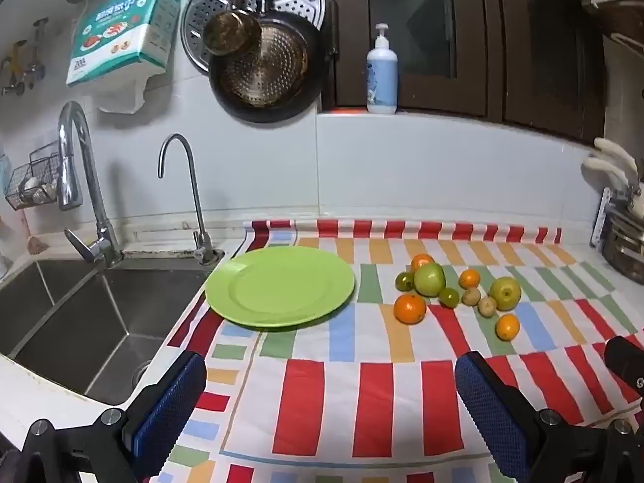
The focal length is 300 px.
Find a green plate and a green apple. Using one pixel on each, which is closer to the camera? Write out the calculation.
Green plate: at (275, 286), depth ≈ 45.0 cm
Green apple: at (506, 291), depth ≈ 37.1 cm
Depths: 37.1 < 45.0
Closer: green apple
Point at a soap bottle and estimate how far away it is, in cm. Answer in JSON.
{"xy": [381, 61], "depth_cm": 46.3}
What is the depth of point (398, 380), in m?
0.296
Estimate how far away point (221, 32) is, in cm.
35.6
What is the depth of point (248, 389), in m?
0.288
